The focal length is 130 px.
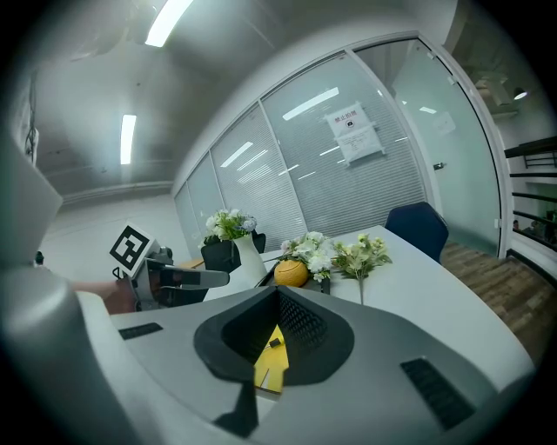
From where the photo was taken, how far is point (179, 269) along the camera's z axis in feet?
0.518

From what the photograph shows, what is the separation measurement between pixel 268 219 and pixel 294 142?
857 millimetres

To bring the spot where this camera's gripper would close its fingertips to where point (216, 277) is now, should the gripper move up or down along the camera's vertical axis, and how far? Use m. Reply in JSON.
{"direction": "down", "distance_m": 0.036}

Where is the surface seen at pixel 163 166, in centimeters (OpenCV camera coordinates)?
(-302.4, -146.0, 265.0)

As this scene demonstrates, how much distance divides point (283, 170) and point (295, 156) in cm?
18.5

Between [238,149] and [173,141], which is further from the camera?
[173,141]

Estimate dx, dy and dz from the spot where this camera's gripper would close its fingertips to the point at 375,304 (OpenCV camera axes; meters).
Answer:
(0.237, 0.144, 0.132)

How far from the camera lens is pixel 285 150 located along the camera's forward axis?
1230 mm

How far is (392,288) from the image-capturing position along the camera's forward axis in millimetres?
252

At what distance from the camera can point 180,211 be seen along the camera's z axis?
294.2 cm

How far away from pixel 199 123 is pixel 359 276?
3.025 metres

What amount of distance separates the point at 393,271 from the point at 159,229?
13.462 feet

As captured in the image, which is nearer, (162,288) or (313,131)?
(162,288)

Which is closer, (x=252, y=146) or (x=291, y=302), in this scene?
(x=291, y=302)

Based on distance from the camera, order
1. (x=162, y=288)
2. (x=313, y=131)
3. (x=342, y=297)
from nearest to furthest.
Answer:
(x=162, y=288)
(x=342, y=297)
(x=313, y=131)

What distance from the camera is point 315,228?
123.9 cm

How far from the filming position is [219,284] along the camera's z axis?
0.189 metres

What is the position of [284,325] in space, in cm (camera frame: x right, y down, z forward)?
(0.5, 8.5, 9.1)

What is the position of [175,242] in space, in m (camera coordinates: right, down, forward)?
(-2.682, 0.552, 2.900)

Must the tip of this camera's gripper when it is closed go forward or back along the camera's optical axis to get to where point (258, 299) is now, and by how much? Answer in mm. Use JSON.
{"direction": "back", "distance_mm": 23}

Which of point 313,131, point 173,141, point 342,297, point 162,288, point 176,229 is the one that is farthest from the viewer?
point 176,229

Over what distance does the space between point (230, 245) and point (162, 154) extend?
2.925 meters

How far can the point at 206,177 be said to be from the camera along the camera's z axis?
2020 mm

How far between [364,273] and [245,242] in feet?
1.419

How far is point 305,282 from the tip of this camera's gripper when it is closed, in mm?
284

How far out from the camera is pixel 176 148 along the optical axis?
7.737ft

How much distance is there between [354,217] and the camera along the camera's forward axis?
3.414ft
